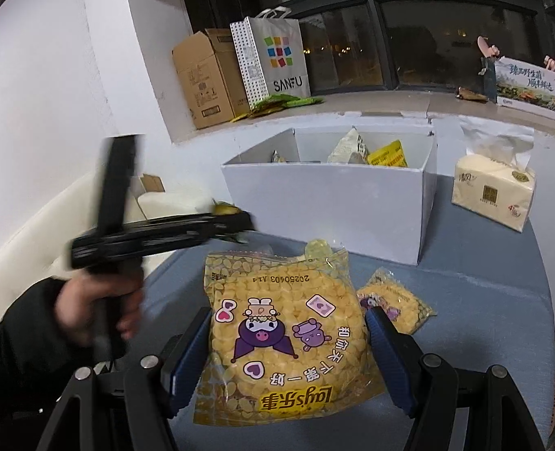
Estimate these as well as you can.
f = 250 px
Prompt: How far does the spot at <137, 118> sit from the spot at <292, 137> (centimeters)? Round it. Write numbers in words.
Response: Ninety centimetres

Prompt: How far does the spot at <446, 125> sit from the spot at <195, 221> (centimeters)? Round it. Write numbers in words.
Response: Forty-six centimetres

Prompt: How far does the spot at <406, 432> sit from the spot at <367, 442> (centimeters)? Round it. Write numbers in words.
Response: Three centimetres

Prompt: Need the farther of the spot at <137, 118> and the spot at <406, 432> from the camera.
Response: The spot at <137, 118>

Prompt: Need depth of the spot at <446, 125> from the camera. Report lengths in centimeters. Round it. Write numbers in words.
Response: Thirty-seven centimetres

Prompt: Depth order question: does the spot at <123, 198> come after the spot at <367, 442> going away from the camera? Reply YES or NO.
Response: YES

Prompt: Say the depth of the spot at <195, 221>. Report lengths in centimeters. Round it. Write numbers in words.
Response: Twenty centimetres

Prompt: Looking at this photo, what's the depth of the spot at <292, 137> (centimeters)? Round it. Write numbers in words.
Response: Forty-nine centimetres

